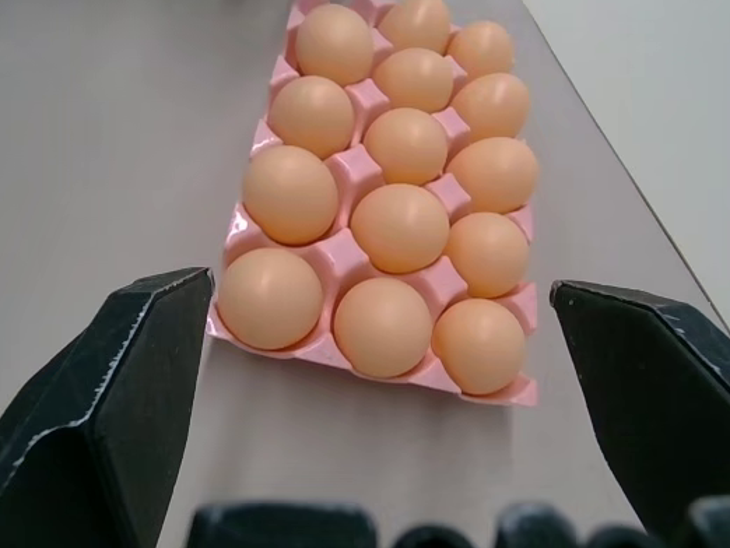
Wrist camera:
<question>What's the distance to the surface at [60, 77] from the camera position?</question>
<answer>approx. 26.0 cm</answer>
<question>How far from the surface at [60, 77] is the surface at [301, 410]?</question>
<answer>approx. 19.8 cm</answer>
<question>Work out whether the surface at [669, 316] or the surface at [48, 129] is the more distant one.</question>
<answer>the surface at [48, 129]</answer>
<question>For this image, determine the depth of the surface at [301, 410].</question>
<answer>approx. 22.4 cm</answer>
<question>Report the depth value at the surface at [642, 339].</question>
<answer>approx. 7.7 cm</answer>
<question>Kindly provide the distance between the surface at [642, 339] and the surface at [708, 304].</question>
<answer>approx. 30.0 cm</answer>
